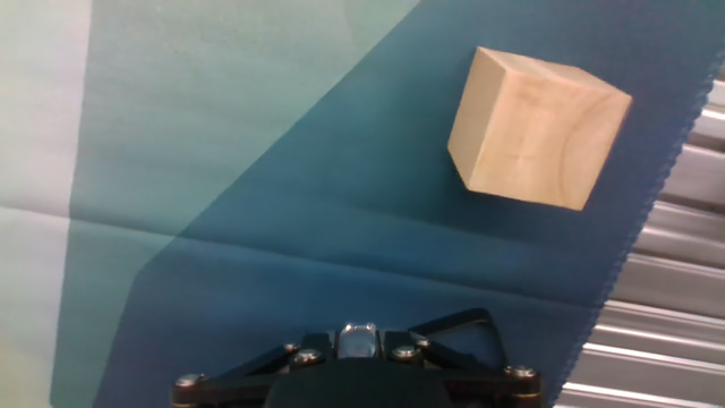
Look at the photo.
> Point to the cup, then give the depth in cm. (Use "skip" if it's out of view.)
skip
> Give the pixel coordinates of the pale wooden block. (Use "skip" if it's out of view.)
(536, 128)
